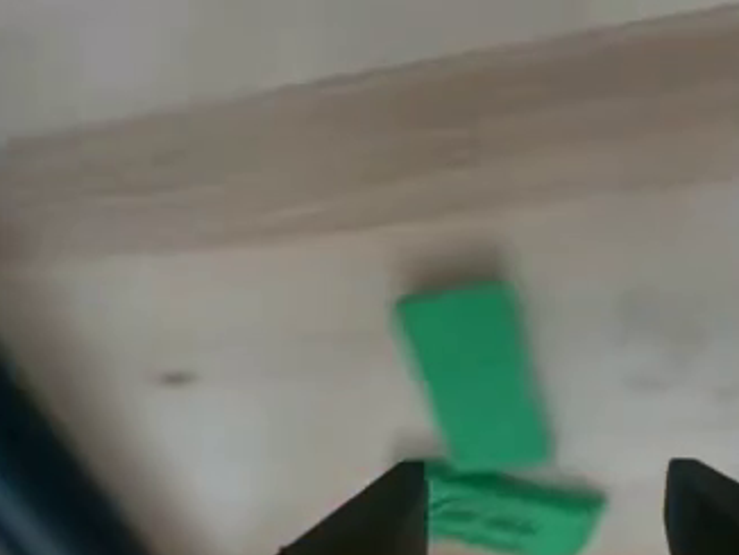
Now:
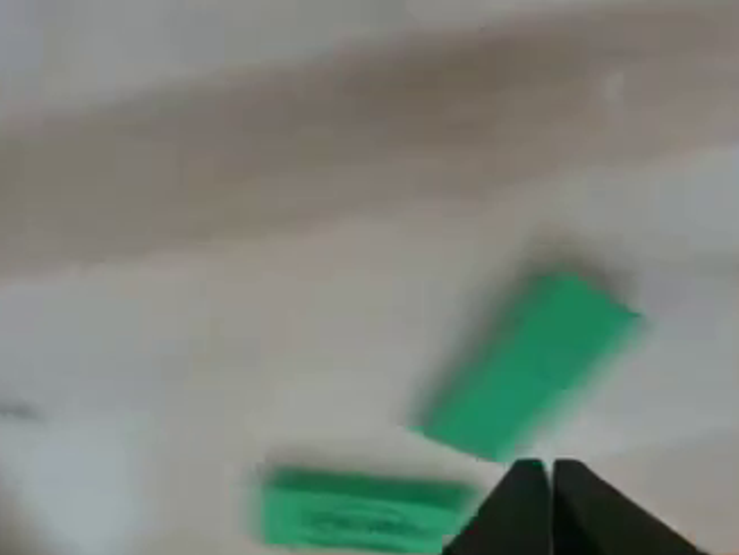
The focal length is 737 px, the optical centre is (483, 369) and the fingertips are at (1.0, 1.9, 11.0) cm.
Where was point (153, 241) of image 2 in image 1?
[320, 222]
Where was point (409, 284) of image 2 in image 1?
[563, 280]
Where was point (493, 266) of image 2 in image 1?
[652, 266]
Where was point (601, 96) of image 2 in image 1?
out of view
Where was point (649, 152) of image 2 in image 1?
out of view
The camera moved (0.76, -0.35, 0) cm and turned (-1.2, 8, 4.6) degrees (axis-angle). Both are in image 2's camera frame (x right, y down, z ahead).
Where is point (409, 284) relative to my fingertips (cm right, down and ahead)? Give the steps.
Match in image 1: (563, 280)
Lens distortion: small
Corrected for the turn = (563, 280) rotated by (1.2, -8, -4.6) degrees = (452, 263)
Shift in x = 452 - 409 = 43 px
Pixels from centre = 452 - 483 = -31 px
Depth = (focal length * move right - pixels from centre * move ahead) / shift = (737 * 0.76 - (-31) * 0) / 43 = (560.12 - 0) / 43 = 560.12 / 43 = 13.0 cm
Right of the camera = (x - centre x) * depth / focal length = (409 - 483) * 13.0 / 737 = -1.3 cm
Down from the camera = (y - centre y) * depth / focal length = (284 - 369) * 13.0 / 737 = -1.5 cm
Offset = (right, down, depth) - fingertips = (-1.3, -1.5, 13.0) - (1.0, 1.9, 11.0) = (-2.3, -3.4, 2.0) cm
Between the fingers? no
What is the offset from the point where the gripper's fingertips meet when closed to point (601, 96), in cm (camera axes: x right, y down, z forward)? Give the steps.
Match in image 1: out of view, so can't triangulate
Depth: about 11.5 cm
Right of the camera = (x - centre x) * depth / focal length = (601 - 483) * 11.5 / 737 = 1.8 cm
Down from the camera = (y - centre y) * depth / focal length = (96 - 369) * 11.5 / 737 = -4.3 cm
Offset = (right, down, depth) - fingertips = (1.8, -4.3, 11.5) - (1.0, 1.9, 11.0) = (0.8, -6.2, 0.5) cm
Between the fingers? no
